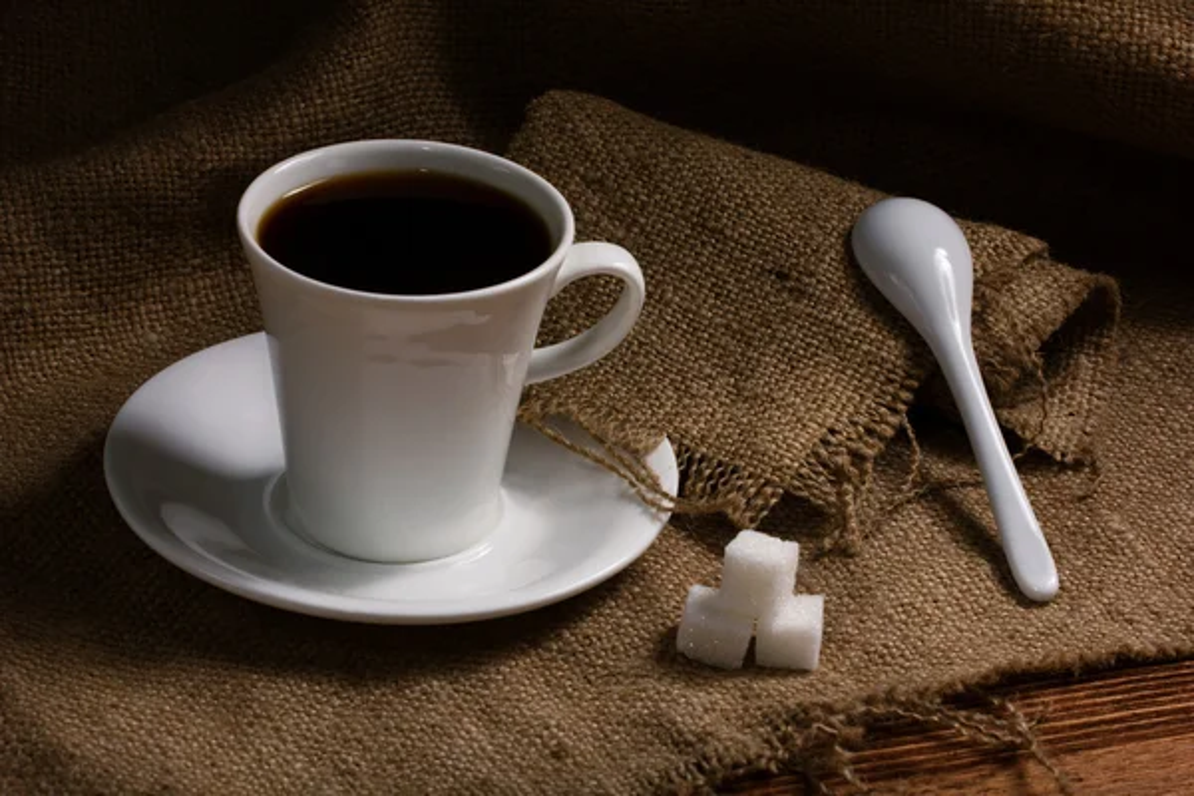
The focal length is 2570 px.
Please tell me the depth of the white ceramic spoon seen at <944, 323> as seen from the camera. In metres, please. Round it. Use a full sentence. The white ceramic spoon seen at <944, 323> lies at roughly 0.70 metres from the camera.
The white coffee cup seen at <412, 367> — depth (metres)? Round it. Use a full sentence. The camera is separated from the white coffee cup seen at <412, 367> by 0.61 metres.
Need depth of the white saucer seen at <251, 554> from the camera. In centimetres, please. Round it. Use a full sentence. In this image, the depth of the white saucer seen at <251, 554> is roughly 63 centimetres.
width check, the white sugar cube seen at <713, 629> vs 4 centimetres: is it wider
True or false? false
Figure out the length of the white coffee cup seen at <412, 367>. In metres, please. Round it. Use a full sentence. At full length, the white coffee cup seen at <412, 367> measures close to 0.10 metres.
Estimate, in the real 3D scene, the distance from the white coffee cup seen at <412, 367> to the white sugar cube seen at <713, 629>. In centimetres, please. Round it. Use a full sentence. The white coffee cup seen at <412, 367> and the white sugar cube seen at <713, 629> are 10 centimetres apart.
